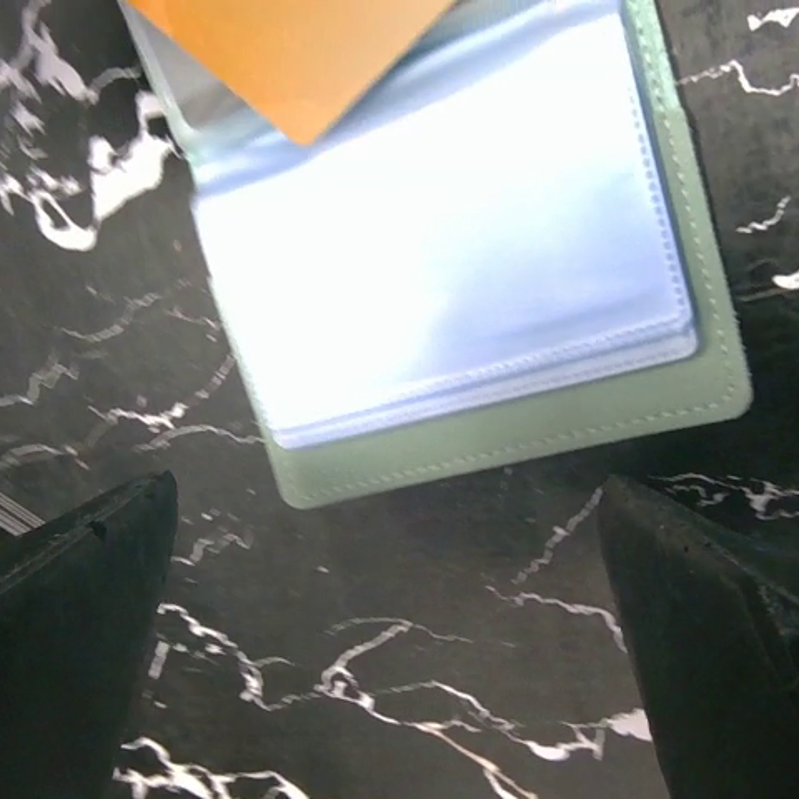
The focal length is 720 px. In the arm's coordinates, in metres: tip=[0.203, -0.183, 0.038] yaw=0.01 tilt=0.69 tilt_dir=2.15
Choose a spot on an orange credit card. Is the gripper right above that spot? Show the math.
Orange credit card: at (297, 54)
Going straight down, the gripper lands at: (424, 453)
Offset right in the picture ~ -0.016 m
Offset up in the picture ~ 0.083 m
Picture right, in the arm's axes = (cos(yaw), sin(yaw)) = (cos(0.01), sin(0.01)) = (1.000, 0.010)
Picture up, in the arm's axes = (-sin(yaw), cos(yaw)) = (-0.010, 1.000)
Move = offset right * picture right + offset up * picture up = -0.016 * (1.000, 0.010) + 0.083 * (-0.010, 1.000) = (-0.017, 0.083) m
New position = tip + move = (0.203, -0.183) + (-0.017, 0.083) = (0.186, -0.100) m
Distance to move = sqrt((-0.017)**2 + 0.083**2) = 0.085 m
Lined up (within 0.02 m)? 0.085 >= 0.02, so no
